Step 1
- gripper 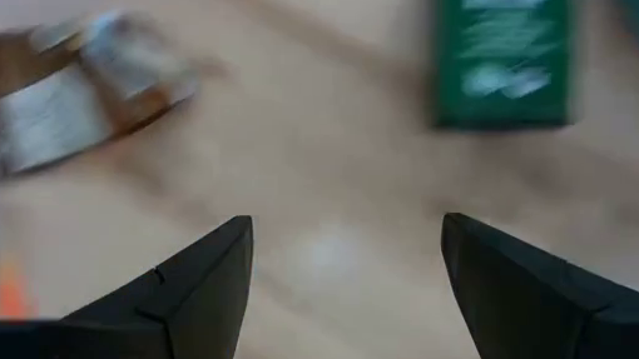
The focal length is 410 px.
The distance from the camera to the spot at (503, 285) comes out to 8.0 centimetres.
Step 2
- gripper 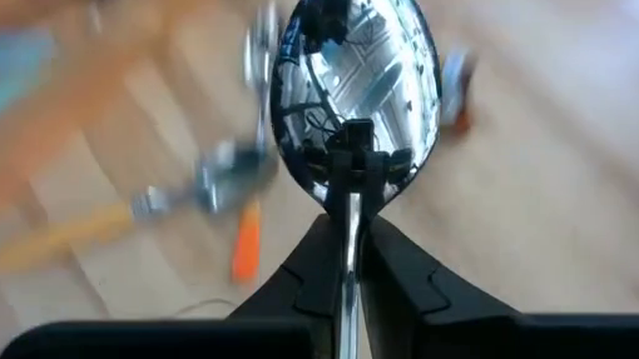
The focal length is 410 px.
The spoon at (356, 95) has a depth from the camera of 10.0 centimetres.
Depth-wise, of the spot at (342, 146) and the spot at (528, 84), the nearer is the spot at (342, 146).
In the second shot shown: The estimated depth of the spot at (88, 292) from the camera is 25.1 centimetres.
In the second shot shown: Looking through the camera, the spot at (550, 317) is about 3.8 centimetres away.
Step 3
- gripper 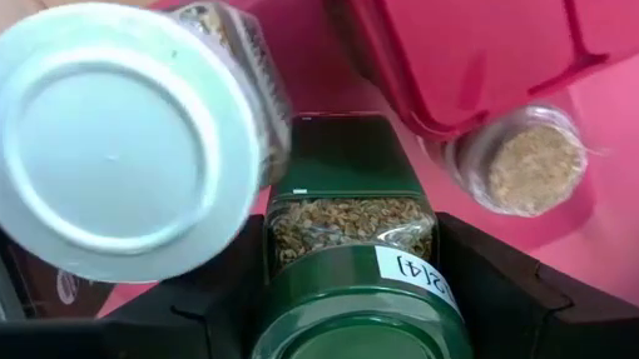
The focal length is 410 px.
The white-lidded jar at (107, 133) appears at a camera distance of 6.2 centimetres.
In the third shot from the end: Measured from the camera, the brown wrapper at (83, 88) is 18.9 centimetres away.
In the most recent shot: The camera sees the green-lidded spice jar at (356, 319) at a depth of 7.1 centimetres.
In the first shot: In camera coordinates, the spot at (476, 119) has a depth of 16.9 centimetres.
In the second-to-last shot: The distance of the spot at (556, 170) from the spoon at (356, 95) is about 21.6 centimetres.
